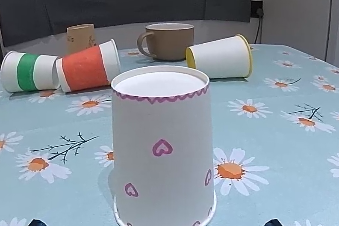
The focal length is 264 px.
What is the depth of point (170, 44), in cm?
47.4
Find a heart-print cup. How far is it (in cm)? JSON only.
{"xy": [163, 161], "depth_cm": 13.3}
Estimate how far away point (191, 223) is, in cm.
15.9
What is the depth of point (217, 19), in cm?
111.0
